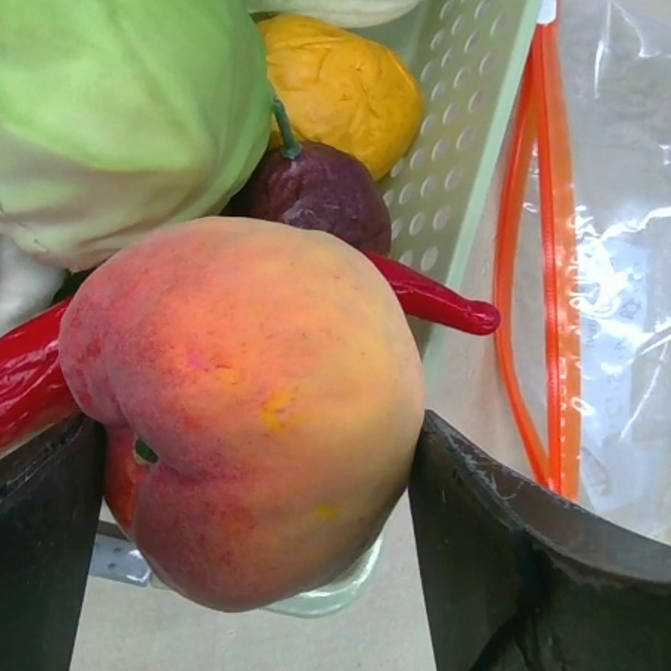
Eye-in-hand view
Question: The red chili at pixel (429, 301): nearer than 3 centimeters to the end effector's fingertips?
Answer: nope

